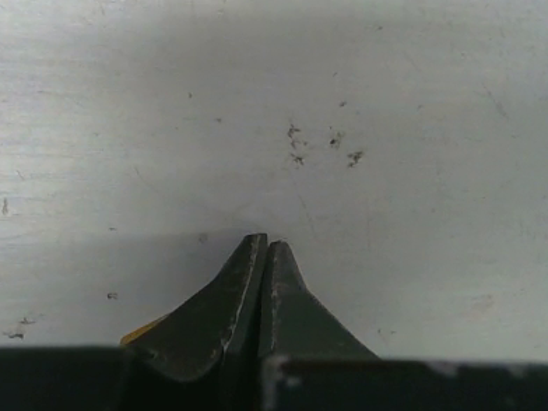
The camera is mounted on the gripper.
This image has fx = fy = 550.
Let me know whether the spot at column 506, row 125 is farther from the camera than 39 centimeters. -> No
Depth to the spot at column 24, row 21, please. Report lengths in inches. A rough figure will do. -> I'd say 5 inches.
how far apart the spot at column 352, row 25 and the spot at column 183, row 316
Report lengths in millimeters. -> About 86 millimeters, straight-line.
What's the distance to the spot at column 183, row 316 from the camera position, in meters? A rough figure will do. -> Estimated at 0.09 meters.
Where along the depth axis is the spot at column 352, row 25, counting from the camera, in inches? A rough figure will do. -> Roughly 5 inches.
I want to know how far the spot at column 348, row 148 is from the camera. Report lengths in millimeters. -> Looks like 148 millimeters.
